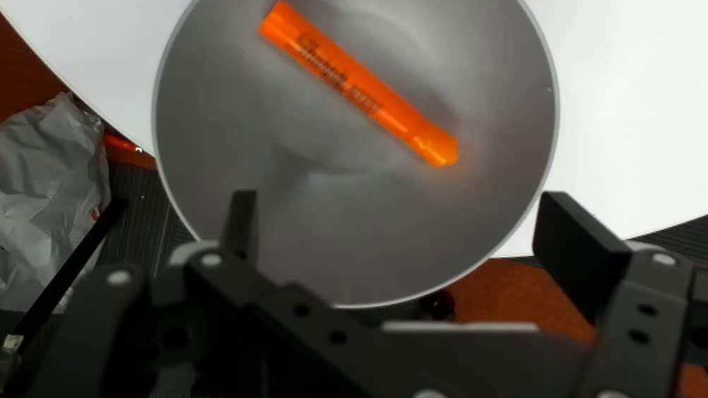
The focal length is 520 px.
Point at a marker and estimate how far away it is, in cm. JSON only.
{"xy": [360, 84], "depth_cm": 26.1}
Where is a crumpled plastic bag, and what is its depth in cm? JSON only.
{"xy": [35, 200], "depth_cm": 87.3}
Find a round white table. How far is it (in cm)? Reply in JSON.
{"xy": [634, 51], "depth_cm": 27.4}
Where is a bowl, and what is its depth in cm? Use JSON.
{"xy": [217, 129], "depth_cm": 25.1}
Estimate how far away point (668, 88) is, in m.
0.281
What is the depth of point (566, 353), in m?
0.090
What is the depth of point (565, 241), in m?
0.143
